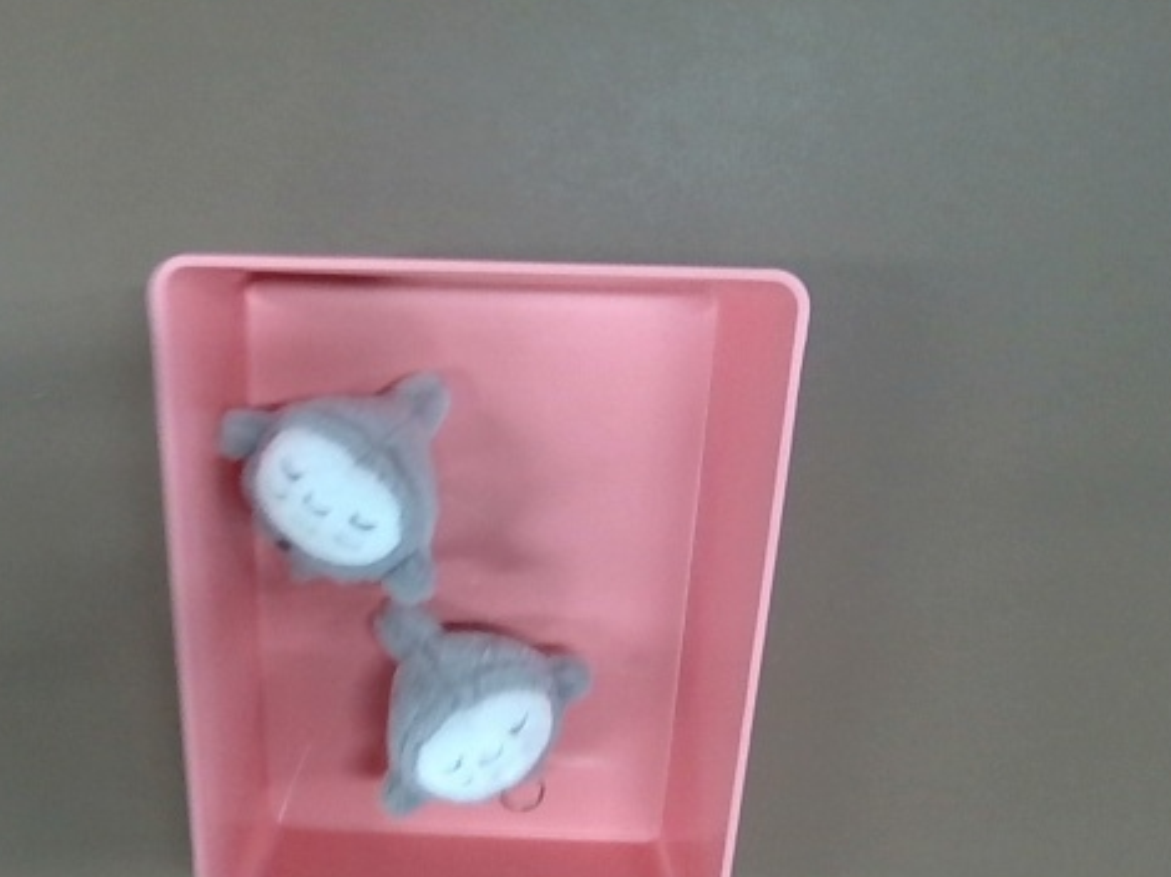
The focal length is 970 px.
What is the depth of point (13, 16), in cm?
41.1
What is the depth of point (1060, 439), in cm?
45.4
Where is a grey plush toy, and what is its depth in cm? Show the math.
Location: (337, 479)
Edge pixels: (241, 473), (435, 489)
Apparent size = √((435 − 241)² + (489 − 473)²) = 195 px
Real size ≈ 8.4 cm
Distance from the camera = focal length × real size ÷ apparent size = 970 × 8.4 ÷ 195 = 41.8 cm
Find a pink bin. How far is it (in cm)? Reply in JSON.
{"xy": [614, 437], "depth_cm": 46.2}
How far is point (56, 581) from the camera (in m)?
0.496
